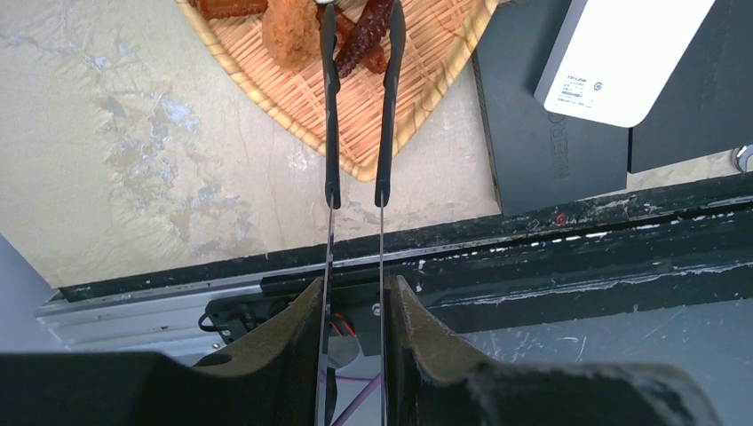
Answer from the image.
Right or left: which way to slide the gripper toward the woven wicker basket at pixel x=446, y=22? right
Give me the depth of the woven wicker basket. I need it in meters. 0.245 meters
